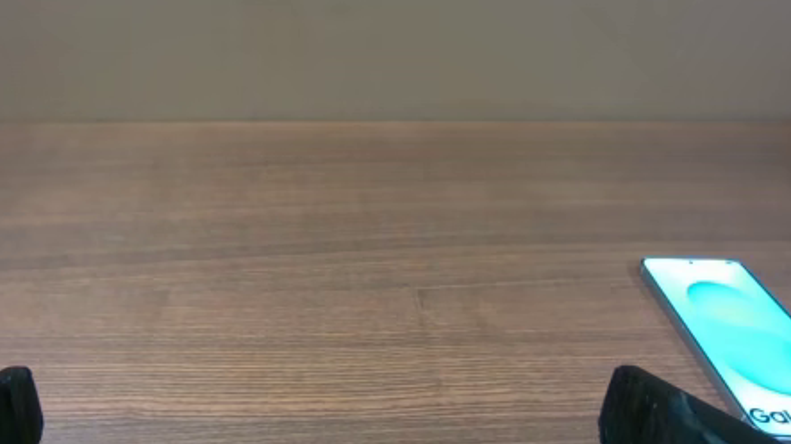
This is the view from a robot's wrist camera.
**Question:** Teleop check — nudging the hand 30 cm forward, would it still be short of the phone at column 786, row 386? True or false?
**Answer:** false

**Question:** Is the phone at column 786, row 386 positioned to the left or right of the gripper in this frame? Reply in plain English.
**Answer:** Aligning the TCP with the phone at column 786, row 386 requires a shift to the right.

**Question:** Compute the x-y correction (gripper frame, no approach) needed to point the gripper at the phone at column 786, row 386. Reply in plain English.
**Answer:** The alignment correction needed for the phone at column 786, row 386 in the tool frame is 24.8 cm to the right and 15.6 cm down.

